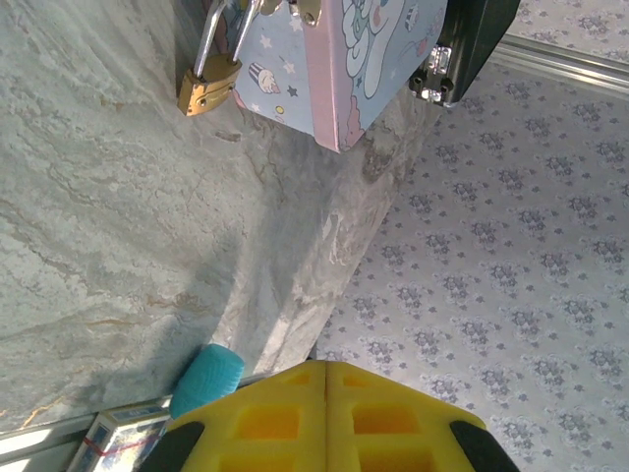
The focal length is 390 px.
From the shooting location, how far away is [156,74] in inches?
6.97

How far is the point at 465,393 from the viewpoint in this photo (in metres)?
0.667

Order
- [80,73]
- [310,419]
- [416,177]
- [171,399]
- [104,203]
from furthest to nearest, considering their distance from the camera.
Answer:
1. [416,177]
2. [171,399]
3. [104,203]
4. [80,73]
5. [310,419]

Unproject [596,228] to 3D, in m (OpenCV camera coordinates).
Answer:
(0.487, -0.014, 0.671)

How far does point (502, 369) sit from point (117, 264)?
65.7 cm

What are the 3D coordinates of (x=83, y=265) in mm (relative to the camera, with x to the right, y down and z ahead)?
(-117, 14, 190)

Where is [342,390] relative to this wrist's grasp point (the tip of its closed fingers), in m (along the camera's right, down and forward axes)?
(0.003, -0.006, -0.020)

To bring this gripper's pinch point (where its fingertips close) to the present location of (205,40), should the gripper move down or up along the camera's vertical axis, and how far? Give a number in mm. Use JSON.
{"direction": "up", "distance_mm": 115}

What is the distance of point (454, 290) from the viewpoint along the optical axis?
2.330 feet

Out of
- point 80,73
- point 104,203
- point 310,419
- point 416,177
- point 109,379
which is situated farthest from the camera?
point 416,177

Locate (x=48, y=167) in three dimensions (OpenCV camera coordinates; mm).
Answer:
(-110, -28, 155)

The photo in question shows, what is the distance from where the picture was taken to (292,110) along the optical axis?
0.205 m

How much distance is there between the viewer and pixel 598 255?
66.0cm

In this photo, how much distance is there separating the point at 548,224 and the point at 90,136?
738 millimetres

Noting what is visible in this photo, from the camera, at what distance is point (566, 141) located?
28.21 inches

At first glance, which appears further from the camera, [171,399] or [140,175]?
[171,399]

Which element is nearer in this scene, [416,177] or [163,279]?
[163,279]

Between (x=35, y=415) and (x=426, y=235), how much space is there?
65.6cm

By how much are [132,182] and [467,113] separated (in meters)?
0.742

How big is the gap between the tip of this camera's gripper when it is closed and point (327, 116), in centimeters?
13.4

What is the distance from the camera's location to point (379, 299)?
0.741 metres

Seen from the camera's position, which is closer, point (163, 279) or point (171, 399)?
point (163, 279)

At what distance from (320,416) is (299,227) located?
1.083ft

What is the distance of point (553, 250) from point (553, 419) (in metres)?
0.283

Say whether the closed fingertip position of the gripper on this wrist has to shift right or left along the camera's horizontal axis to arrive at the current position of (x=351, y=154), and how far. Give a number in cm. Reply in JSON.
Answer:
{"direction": "right", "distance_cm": 3.4}

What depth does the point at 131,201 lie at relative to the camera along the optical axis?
19.7 cm

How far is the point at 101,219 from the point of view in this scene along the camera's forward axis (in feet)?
0.615
